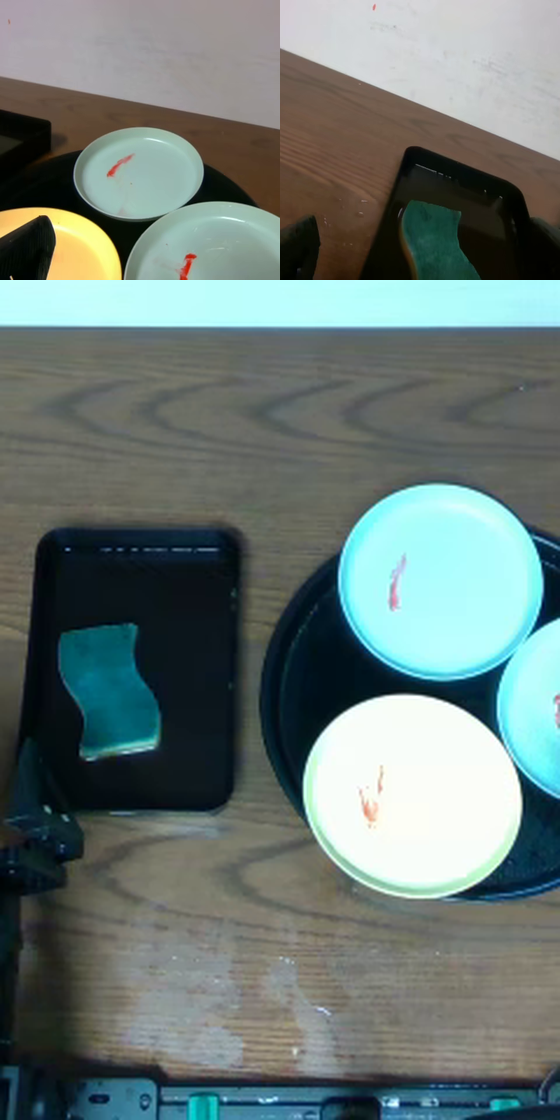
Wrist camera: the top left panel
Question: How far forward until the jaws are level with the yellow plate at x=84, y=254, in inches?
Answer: approx. 4.6 inches

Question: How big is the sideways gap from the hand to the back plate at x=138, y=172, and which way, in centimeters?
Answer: left by 5.1 centimeters

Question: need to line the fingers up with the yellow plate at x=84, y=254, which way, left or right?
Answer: left

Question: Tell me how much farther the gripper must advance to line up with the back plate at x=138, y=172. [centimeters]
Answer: approx. 25.5 centimeters

